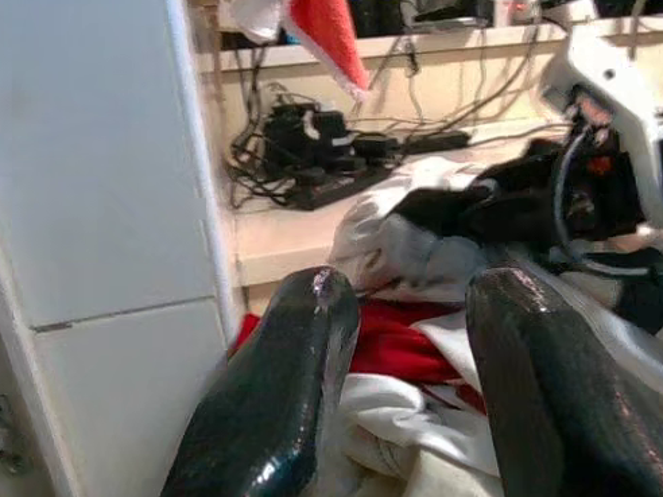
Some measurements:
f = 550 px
<question>Compare the spot at (x=439, y=400) with the spot at (x=181, y=345): which one is closer to the camera?</question>
<answer>The spot at (x=439, y=400)</answer>
<question>What is the direct line distance between the spot at (x=283, y=263) and the spot at (x=181, y=345)? Use centimeters.</question>
<answer>Approx. 25.6 cm</answer>
<question>Which sits in front relative to the camera, the spot at (x=318, y=406) or the spot at (x=89, y=27)?</question>
<answer>The spot at (x=318, y=406)</answer>
<question>So how far away from us is the spot at (x=278, y=143) in this picture? Use centimeters.</question>
<answer>Approx. 90.3 cm</answer>
<question>Checking: how far is the spot at (x=371, y=224) from my camera right now? Use centimeters.</question>
<answer>Approx. 36.2 cm</answer>
